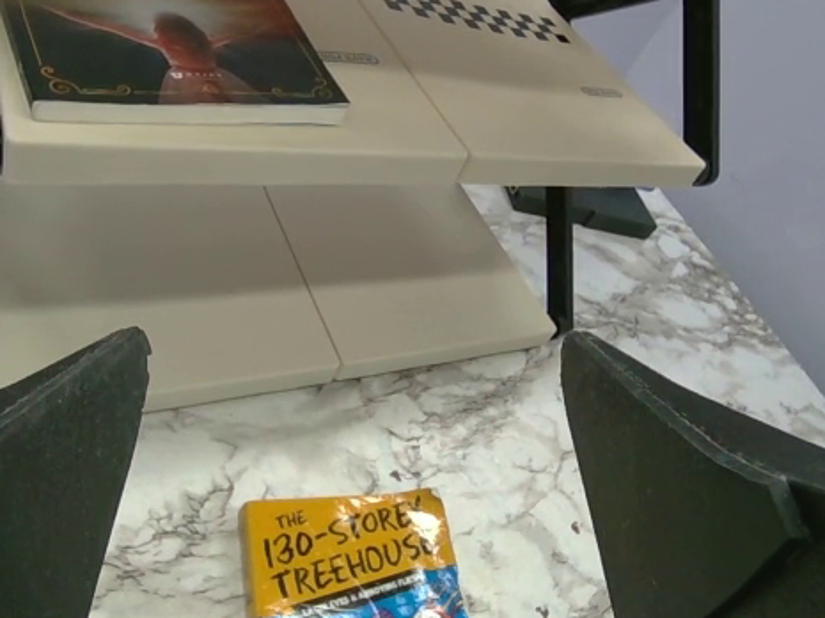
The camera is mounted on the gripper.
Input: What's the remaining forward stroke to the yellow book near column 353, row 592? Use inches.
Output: 1.2 in
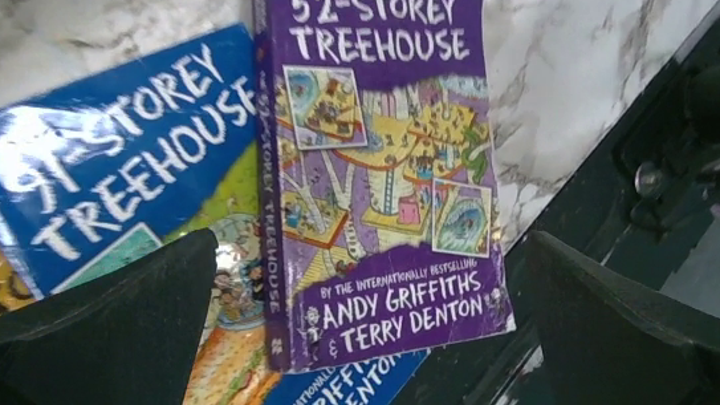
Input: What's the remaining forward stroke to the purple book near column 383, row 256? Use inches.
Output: 1.9 in
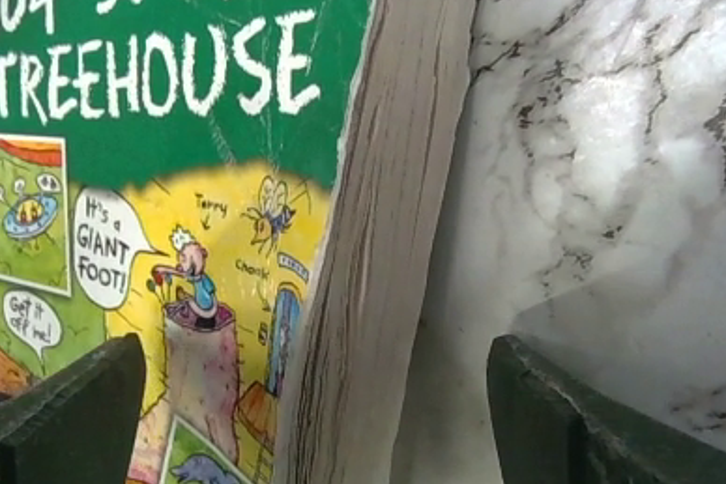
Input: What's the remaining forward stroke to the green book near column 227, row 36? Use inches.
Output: 1.3 in
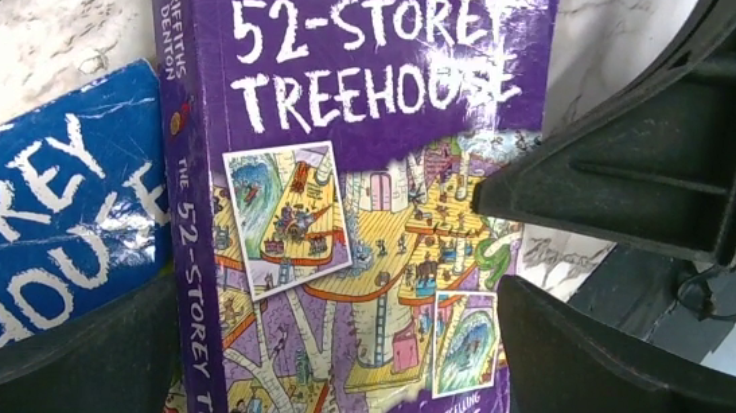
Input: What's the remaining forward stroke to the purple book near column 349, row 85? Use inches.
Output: 1.9 in
